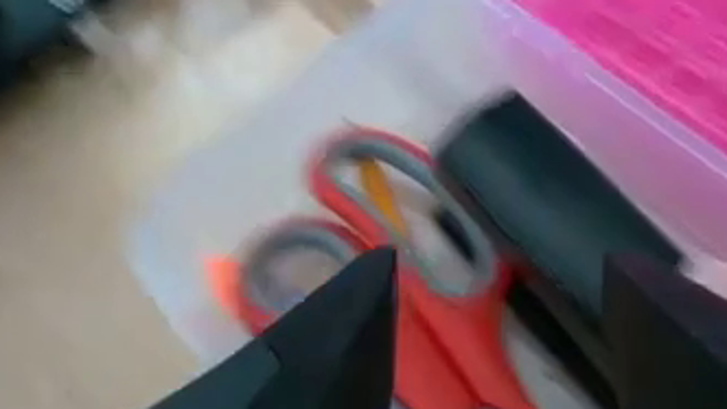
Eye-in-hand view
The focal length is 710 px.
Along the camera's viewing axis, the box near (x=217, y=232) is 8.7 in out.
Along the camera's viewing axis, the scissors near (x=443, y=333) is 6.9 in out.
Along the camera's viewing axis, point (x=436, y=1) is 8.8 in out.
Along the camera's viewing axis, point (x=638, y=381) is 3.6 in out.
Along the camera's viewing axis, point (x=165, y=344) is 9.2 in out.
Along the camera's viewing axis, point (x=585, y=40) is 9.0 in out.
